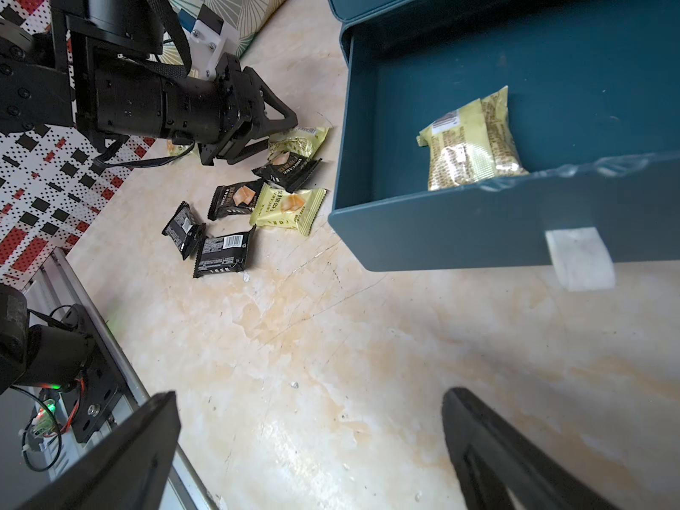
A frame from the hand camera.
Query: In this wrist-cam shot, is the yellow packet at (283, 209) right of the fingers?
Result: No.
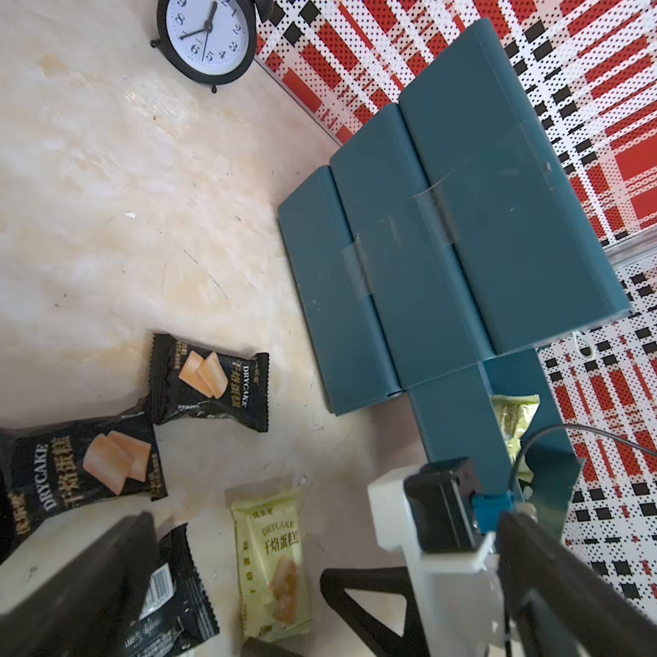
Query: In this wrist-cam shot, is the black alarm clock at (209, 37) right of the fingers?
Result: No.
